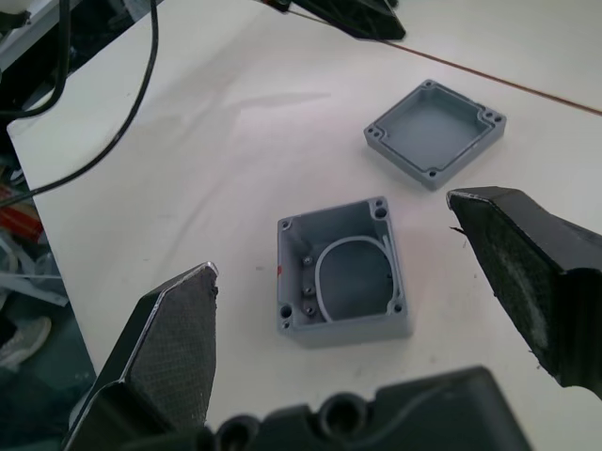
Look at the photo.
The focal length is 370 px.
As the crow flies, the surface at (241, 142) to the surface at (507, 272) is 28.8 cm.
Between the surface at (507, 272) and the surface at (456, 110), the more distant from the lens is the surface at (456, 110).
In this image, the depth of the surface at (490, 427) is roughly 4.2 cm.
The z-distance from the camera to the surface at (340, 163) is 28.8 cm.
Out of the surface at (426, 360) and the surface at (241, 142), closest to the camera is the surface at (426, 360).
